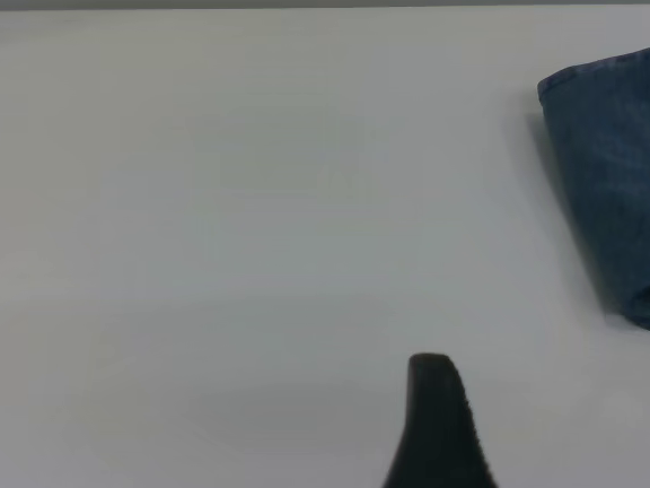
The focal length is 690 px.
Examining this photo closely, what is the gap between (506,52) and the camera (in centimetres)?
69.3

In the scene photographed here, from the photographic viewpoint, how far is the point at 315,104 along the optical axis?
0.631 m

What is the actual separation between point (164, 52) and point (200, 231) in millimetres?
227

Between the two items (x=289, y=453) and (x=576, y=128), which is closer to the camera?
(x=289, y=453)

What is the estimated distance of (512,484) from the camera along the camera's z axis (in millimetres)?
444

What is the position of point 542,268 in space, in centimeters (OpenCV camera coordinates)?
(17.0, 1.9, 54.2)

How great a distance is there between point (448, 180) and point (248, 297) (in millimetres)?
206

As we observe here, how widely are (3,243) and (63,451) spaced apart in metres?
0.176

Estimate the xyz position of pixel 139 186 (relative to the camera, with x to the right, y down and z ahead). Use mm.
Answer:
(-149, -46, 559)

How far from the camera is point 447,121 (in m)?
0.631

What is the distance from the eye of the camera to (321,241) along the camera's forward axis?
535 mm

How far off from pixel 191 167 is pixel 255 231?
0.285 feet

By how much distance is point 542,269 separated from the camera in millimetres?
542

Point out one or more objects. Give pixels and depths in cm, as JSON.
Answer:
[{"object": "pants", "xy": [622, 175], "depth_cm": 56.9}]

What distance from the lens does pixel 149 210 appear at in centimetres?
54.4

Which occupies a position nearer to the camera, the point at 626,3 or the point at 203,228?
the point at 203,228

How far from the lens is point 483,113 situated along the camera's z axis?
64.0cm

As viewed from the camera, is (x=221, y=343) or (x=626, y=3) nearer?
(x=221, y=343)
